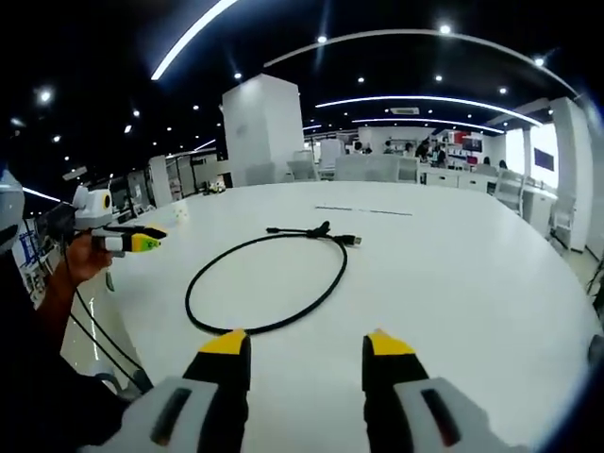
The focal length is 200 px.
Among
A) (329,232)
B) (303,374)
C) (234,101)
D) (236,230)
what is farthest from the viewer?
(234,101)

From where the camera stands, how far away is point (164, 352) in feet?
0.485

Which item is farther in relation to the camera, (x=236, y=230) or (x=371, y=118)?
(x=371, y=118)

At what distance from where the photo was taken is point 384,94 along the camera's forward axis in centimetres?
367.5

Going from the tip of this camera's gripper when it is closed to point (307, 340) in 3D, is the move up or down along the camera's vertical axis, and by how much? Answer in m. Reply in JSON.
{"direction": "down", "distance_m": 0.040}

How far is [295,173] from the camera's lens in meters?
2.789

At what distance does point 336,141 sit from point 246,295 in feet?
8.446

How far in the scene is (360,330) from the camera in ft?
0.559

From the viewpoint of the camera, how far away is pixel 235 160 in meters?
3.081

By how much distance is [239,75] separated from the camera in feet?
7.207

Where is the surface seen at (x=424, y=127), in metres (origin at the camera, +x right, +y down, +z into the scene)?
(3.756, -3.487, 4.650)

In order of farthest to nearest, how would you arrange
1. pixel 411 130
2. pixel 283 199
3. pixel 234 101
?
1. pixel 411 130
2. pixel 234 101
3. pixel 283 199

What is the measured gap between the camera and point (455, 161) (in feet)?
13.076

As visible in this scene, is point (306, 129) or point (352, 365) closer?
point (352, 365)

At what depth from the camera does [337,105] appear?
15.589 feet

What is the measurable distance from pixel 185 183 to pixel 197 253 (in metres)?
6.851

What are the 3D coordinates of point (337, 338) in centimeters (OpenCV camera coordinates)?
(3.1, 9.2, 16.6)

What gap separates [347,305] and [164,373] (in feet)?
0.692

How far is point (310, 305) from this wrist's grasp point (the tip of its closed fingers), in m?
0.077

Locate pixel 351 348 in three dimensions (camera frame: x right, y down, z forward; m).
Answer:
(0.042, 0.097, 0.153)

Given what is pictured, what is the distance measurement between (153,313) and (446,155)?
20.652 ft

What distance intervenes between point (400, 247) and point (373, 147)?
635.5cm

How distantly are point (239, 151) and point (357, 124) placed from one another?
4.032 meters

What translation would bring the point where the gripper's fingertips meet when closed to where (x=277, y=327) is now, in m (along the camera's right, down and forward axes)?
(-0.038, 0.033, 0.055)

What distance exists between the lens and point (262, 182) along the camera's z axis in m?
2.969

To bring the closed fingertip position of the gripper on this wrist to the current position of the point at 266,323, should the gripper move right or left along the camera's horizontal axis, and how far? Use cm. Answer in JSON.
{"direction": "left", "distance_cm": 5.1}

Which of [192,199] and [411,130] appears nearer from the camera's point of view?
[192,199]
